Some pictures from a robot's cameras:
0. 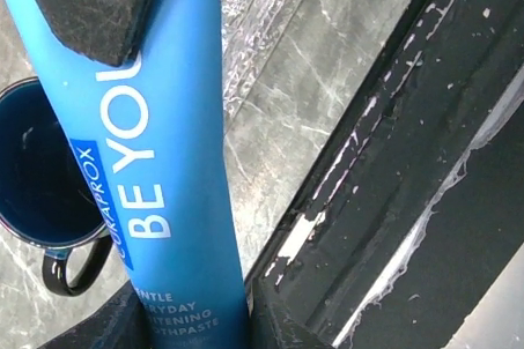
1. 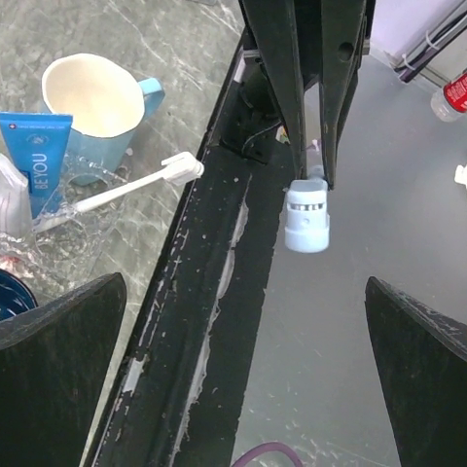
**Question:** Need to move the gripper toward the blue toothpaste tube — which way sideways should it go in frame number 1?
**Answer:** Left.

